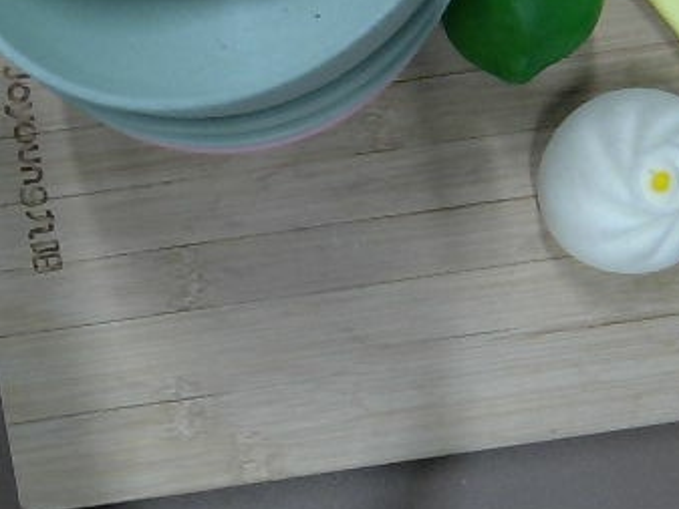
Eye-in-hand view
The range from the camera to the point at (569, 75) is 32.2 centimeters.
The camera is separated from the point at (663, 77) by 32.4 centimeters.
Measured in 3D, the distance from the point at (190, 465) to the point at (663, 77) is 20.9 centimeters.
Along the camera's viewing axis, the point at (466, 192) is 32.1 centimeters out.
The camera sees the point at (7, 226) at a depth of 31.3 centimeters.
